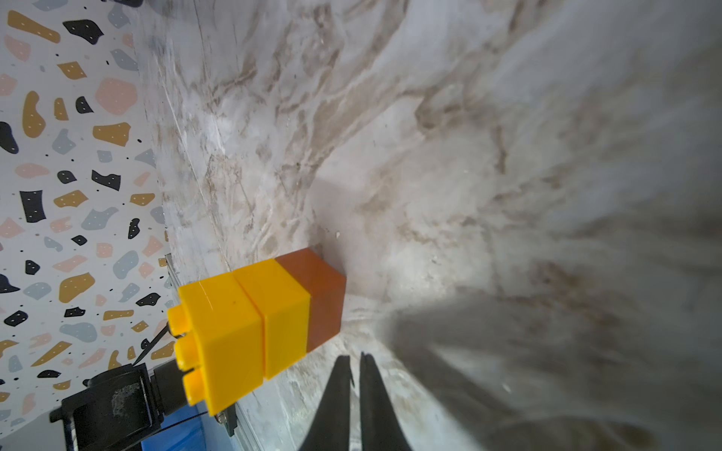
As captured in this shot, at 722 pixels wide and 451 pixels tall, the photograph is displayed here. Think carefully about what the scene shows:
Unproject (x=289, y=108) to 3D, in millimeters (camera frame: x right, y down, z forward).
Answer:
(-32, -52, 123)

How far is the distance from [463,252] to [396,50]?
6.0 centimetres

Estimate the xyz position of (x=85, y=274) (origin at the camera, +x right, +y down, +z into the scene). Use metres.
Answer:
(-0.543, 0.094, 0.507)

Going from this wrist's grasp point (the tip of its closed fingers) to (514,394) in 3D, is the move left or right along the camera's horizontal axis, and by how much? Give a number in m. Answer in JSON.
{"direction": "right", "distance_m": 0.043}

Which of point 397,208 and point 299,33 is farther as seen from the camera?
point 299,33

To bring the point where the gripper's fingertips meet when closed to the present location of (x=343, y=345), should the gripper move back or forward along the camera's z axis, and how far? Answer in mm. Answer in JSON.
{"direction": "forward", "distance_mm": 30}

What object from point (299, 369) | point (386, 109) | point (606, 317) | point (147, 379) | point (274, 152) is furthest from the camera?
point (147, 379)

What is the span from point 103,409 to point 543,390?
1.459 feet

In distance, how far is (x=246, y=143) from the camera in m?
0.165

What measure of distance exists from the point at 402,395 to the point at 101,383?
0.399 m

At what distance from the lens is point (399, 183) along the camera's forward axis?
8.5cm

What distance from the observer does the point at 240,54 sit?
0.149m

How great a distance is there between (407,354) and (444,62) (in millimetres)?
91

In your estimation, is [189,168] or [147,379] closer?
[189,168]

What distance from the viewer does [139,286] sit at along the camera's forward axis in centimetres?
57.6

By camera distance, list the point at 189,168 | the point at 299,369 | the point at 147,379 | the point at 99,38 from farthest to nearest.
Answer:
the point at 99,38
the point at 147,379
the point at 189,168
the point at 299,369

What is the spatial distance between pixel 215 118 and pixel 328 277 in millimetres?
162

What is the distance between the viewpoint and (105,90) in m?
0.448

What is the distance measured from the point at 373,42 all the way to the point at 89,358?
82.3cm

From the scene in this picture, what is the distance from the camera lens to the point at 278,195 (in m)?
0.146

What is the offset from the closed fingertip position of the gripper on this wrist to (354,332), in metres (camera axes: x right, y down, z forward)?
(-0.001, -0.003, 0.022)

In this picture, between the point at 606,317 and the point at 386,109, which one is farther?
the point at 386,109

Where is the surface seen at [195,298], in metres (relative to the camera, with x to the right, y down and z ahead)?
(-0.059, 0.025, 0.093)

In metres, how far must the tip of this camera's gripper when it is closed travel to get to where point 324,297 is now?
0.029

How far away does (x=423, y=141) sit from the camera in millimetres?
76

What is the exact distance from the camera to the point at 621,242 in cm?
5.0

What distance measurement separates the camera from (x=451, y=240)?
7.5 centimetres
